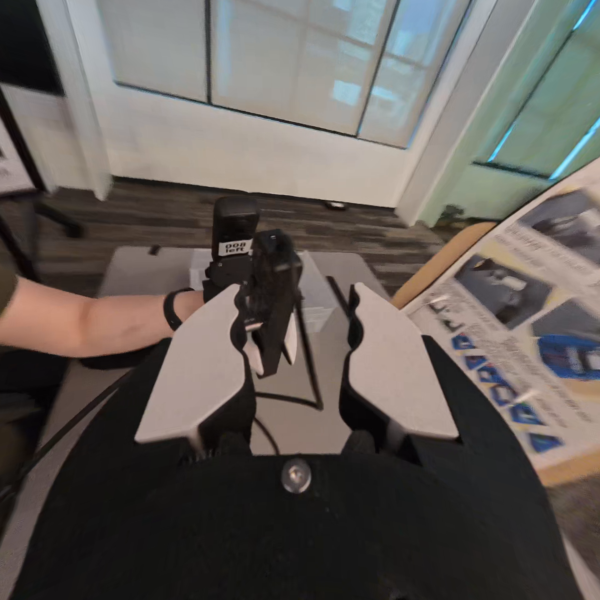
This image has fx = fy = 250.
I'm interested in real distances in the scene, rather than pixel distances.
The vector from pixel 171,13 to pixel 482,140 has a length of 310 centimeters.
The vector from pixel 414,248 to pixel 576,440 has a length of 279 centimeters.
The vector from pixel 557,453 to pixel 33,25 has a length of 168 centimeters.
The distance from the camera to pixel 557,453 is 30 centimeters.
Pixel 482,140 sits 275 centimeters from the camera.
